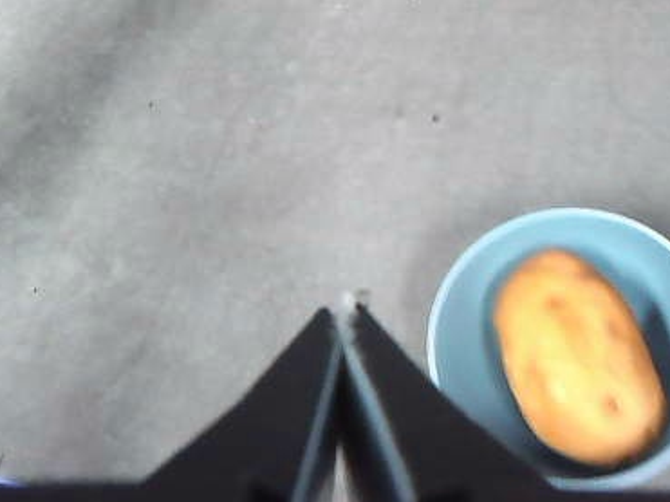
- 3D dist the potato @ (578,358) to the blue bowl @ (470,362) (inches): 2.3
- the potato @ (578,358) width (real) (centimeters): 6.1
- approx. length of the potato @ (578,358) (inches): 3.7
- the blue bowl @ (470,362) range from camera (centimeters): 38.0
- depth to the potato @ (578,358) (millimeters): 337
